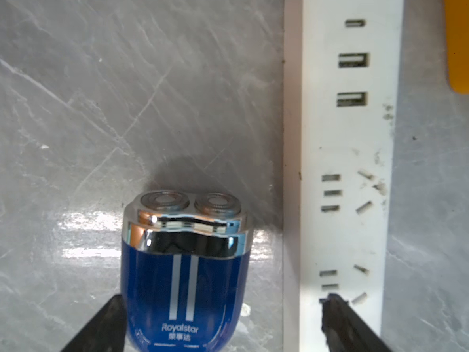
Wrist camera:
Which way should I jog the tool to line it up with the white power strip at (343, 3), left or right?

right

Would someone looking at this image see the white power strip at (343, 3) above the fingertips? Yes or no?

yes

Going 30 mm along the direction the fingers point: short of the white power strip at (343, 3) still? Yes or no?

yes

